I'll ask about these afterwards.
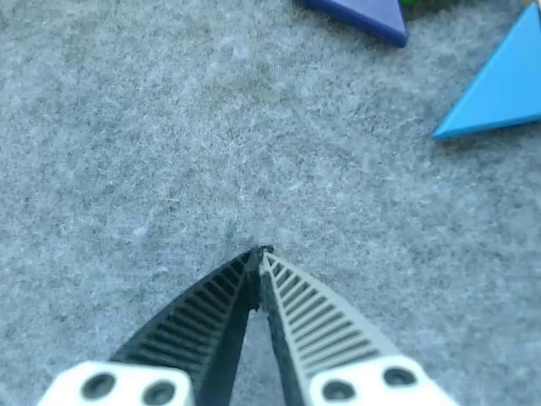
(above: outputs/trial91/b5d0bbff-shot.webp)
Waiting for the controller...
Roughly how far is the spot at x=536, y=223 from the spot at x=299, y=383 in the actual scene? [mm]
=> 92 millimetres
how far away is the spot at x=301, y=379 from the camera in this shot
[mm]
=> 76 millimetres
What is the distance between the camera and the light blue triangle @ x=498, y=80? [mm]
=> 115 millimetres
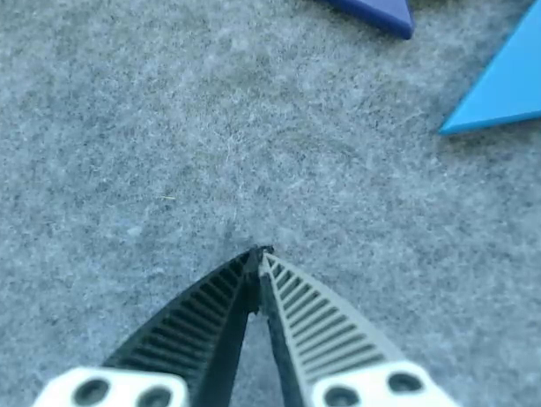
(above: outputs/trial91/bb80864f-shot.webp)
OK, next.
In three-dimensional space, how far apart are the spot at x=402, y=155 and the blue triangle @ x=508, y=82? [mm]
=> 35 millimetres
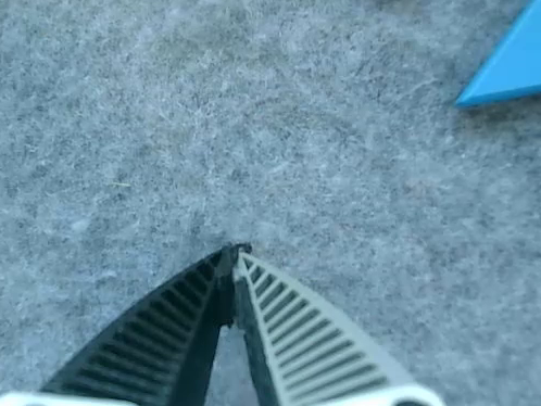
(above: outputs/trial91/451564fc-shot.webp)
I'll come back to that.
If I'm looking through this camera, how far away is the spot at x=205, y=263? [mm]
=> 122 millimetres
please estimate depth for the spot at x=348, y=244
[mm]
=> 132 millimetres
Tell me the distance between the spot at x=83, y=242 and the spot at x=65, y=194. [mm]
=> 16 millimetres
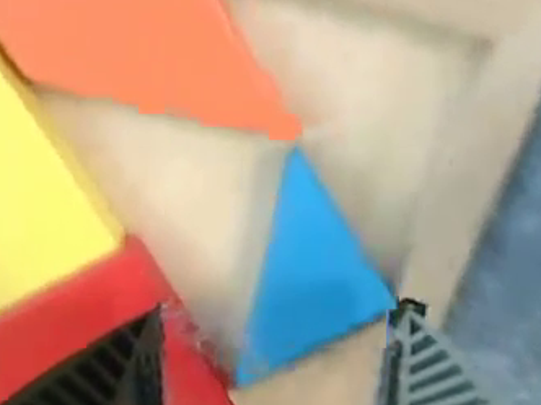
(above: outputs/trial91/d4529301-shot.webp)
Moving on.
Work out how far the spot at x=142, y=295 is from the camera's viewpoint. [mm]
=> 144 millimetres
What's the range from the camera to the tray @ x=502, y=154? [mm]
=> 139 millimetres
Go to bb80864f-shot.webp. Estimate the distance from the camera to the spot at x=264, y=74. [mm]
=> 142 millimetres
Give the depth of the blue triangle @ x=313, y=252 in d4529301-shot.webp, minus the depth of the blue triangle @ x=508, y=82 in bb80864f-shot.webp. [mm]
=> 28 millimetres
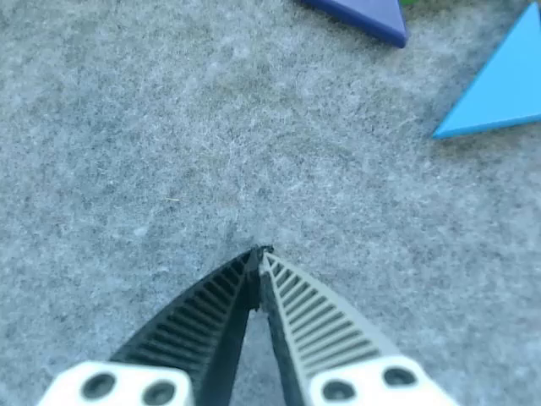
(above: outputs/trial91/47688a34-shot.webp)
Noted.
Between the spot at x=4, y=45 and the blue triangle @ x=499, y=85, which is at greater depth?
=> the spot at x=4, y=45
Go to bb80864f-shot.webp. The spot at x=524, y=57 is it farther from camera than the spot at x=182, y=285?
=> no
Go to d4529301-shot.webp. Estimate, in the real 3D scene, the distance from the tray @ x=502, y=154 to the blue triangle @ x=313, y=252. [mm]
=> 38 millimetres
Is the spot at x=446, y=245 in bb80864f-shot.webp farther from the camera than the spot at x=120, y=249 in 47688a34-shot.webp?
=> no
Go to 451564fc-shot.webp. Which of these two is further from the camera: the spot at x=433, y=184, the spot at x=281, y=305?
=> the spot at x=433, y=184
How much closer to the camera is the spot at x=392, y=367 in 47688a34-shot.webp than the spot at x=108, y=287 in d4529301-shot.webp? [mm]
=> 69 millimetres
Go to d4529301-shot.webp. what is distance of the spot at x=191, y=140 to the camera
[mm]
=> 140 millimetres
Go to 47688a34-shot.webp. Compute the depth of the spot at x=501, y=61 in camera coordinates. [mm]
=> 115 millimetres
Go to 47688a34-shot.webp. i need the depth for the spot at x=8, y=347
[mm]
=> 160 millimetres
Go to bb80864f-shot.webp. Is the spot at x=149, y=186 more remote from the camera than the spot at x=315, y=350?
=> yes
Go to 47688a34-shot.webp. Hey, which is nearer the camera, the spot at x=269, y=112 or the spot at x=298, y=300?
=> the spot at x=298, y=300
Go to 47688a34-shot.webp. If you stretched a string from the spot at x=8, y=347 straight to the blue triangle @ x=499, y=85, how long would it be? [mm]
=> 208 millimetres
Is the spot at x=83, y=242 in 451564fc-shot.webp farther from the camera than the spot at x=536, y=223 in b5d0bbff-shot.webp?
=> yes
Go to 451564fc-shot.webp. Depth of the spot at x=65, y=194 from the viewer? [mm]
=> 149 millimetres
